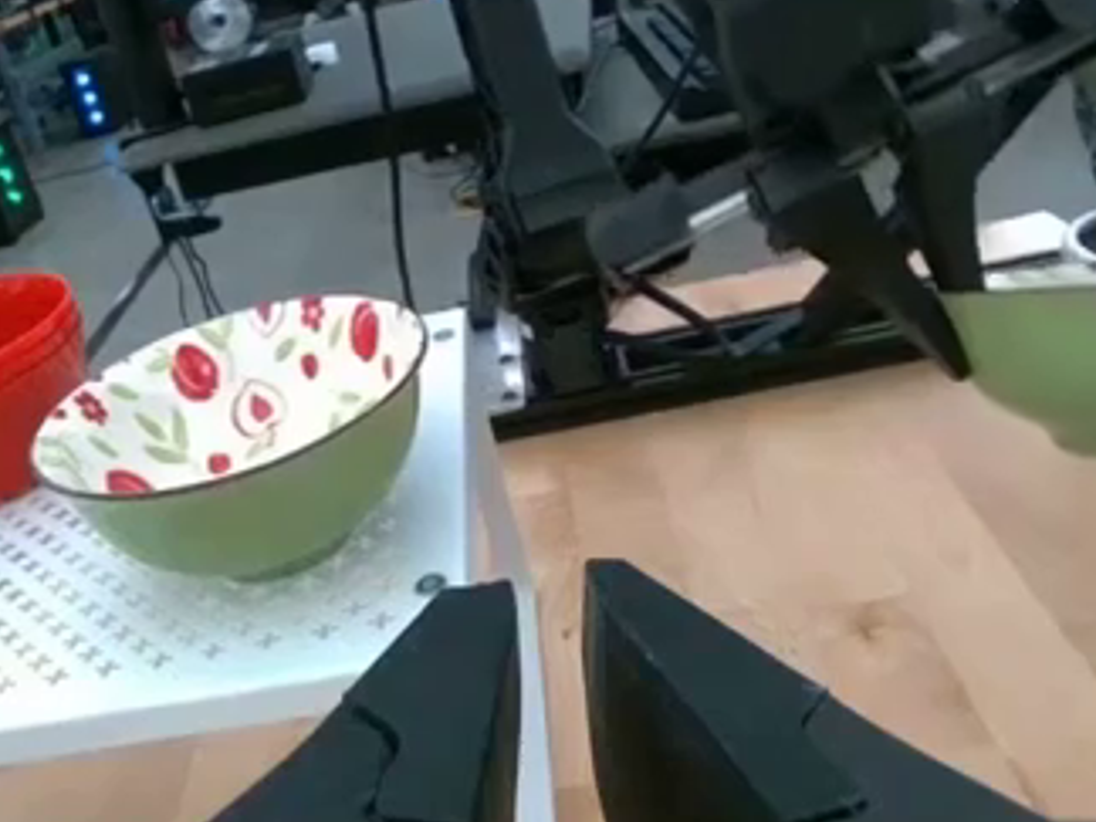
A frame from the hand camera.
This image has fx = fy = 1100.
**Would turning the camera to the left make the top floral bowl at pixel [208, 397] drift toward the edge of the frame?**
No.

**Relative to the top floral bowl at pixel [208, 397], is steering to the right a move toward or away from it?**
Away from.

